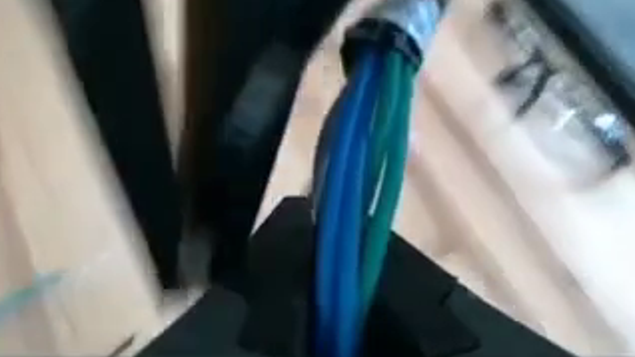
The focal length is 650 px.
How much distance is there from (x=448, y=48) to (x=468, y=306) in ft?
1.266

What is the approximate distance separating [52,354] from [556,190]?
297mm

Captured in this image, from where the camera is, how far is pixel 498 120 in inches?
16.43

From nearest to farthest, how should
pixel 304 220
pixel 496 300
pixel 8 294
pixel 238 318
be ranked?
1. pixel 238 318
2. pixel 304 220
3. pixel 8 294
4. pixel 496 300

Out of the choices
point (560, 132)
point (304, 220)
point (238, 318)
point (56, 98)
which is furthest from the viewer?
point (560, 132)

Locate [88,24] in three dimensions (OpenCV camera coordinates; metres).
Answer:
(-0.027, -0.018, 0.073)

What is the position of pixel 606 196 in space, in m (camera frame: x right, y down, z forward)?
(0.177, 0.010, 0.418)

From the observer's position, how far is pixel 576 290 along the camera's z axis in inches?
14.52

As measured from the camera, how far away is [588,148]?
43.6 cm

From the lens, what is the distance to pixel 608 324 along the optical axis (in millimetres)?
365

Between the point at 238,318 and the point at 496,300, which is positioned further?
the point at 496,300

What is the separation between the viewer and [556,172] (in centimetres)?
41.2

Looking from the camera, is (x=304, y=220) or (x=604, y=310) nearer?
(x=304, y=220)

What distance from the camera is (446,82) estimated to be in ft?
1.375

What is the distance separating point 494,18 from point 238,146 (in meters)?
0.434

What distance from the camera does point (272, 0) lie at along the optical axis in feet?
0.244

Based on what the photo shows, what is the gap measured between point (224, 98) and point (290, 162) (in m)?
0.262

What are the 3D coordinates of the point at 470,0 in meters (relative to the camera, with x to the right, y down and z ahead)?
(0.112, -0.131, 0.476)

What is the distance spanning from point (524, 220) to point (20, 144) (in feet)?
0.893

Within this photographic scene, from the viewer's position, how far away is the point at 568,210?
399 mm

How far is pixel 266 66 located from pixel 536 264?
1.048 feet

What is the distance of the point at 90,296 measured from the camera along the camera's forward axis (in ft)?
0.866

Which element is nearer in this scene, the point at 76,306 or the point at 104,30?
the point at 104,30
